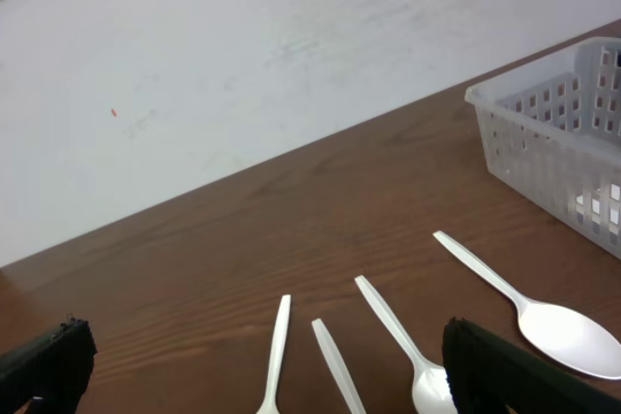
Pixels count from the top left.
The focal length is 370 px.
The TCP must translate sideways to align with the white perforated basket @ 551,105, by 27.4 centimetres to the right.
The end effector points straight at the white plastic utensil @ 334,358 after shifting 5.2 centimetres to the right and 14.7 centimetres down.
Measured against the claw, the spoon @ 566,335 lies right.
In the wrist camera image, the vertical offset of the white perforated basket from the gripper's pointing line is 0.5 centimetres up.
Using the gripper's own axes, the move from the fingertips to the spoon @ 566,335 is 18.0 centimetres to the right, 9.2 centimetres down and 9.3 centimetres forward.
